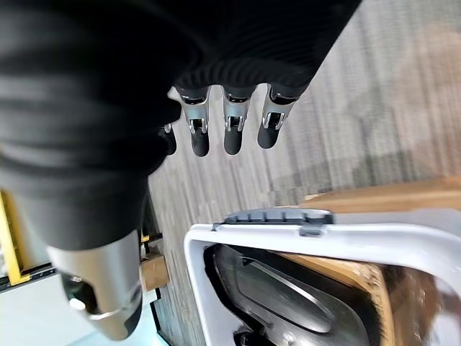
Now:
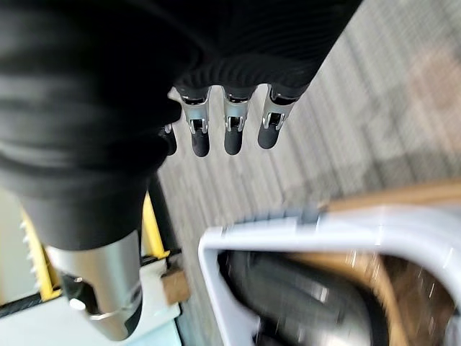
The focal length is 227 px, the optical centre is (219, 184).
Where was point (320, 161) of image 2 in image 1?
[311, 154]
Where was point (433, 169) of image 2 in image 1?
[421, 168]
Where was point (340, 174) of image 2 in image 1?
[329, 168]
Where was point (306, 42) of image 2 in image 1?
on the gripper
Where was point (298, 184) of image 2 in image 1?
[287, 176]
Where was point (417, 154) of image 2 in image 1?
[404, 152]
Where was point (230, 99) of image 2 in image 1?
on the gripper
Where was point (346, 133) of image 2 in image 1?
[340, 127]
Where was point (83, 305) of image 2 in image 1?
on the gripper
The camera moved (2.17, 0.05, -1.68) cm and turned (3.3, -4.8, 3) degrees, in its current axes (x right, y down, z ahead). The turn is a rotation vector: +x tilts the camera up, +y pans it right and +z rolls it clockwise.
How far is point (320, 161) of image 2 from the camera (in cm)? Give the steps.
Same point in image 1: (311, 154)
Lens distortion: small
Without the rotation = (311, 154) rotated by (-3.3, 4.8, -3) degrees = (332, 161)
Shift in x = 332 - 320 = 12 px
Pixels from centre = 332 - 219 = 113 px
Depth = (focal length * move right - pixels from centre * move ahead) / shift = (227 * 2.17 - 113 * (-1.68)) / 12 = (492.59 - (-189.84)) / 12 = 682.43 / 12 = 56.9 cm
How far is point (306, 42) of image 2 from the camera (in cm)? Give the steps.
Same point in image 1: it moves with the camera, so can't triangulate
Depth by eye ~ 6.5 cm
